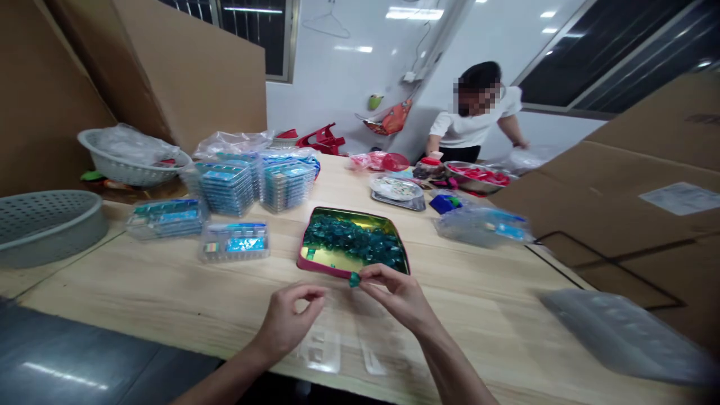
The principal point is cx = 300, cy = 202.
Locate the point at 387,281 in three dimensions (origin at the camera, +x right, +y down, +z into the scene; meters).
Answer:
(0.143, 0.171, 0.288)

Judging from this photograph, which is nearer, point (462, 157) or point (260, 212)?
point (260, 212)

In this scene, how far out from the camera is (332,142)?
1.649 meters

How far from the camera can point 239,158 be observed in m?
0.551

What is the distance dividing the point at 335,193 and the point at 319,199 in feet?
0.328

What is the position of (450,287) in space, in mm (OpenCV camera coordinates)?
(353, 265, 411)

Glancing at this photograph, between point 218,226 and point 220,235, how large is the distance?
0.101 ft

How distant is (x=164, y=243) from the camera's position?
43.4cm

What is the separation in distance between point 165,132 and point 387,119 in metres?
1.656

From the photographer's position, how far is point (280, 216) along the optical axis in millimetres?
564

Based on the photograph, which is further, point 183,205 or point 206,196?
point 206,196

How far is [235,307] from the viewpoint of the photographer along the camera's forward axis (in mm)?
324

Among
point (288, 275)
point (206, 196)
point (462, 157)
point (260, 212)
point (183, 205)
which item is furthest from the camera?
point (462, 157)

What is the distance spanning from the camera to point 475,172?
100.6cm

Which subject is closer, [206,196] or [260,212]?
[206,196]

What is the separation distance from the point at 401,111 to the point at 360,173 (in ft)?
3.593

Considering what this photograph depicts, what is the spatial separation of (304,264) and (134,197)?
1.801 ft

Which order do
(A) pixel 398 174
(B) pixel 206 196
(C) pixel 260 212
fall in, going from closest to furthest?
(B) pixel 206 196, (C) pixel 260 212, (A) pixel 398 174

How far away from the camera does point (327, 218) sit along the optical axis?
0.533 meters

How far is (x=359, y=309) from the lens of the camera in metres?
0.344

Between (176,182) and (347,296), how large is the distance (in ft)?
2.080

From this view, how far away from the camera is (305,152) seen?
80.0 cm

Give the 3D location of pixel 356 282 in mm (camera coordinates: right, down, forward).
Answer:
(94, 176, 291)
